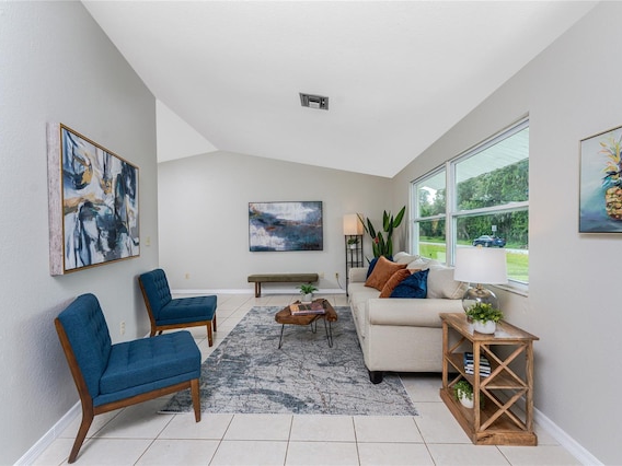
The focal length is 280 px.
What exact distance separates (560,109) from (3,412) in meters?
3.41

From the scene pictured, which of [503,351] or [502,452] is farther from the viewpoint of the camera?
[503,351]

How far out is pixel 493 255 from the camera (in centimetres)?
178

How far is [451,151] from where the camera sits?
3000mm

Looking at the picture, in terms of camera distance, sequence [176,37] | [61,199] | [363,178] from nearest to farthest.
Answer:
[61,199], [176,37], [363,178]

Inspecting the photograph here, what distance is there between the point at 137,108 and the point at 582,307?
3.97m

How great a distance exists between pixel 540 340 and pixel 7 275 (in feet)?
10.2

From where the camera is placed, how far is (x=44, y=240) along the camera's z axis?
5.81ft

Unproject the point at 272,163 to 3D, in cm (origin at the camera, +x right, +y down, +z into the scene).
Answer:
(-78, -142, 578)

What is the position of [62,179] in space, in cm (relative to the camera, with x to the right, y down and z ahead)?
(-157, -34, 184)

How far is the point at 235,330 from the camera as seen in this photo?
3.63 metres

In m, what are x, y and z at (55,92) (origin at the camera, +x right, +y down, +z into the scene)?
(-1.65, -0.91, 1.87)

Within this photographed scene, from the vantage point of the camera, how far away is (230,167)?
5.82 metres

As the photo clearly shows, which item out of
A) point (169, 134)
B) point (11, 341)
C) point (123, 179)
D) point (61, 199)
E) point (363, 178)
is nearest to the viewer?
point (11, 341)

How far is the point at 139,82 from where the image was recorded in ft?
9.92

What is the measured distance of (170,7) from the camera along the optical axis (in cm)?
190

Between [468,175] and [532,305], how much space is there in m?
1.51

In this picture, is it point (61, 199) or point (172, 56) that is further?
point (172, 56)

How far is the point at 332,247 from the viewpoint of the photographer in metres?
5.77

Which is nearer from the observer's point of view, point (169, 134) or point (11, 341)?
point (11, 341)

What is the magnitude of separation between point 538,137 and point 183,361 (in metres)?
2.72

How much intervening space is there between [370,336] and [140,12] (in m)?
2.95

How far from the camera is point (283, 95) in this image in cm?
283
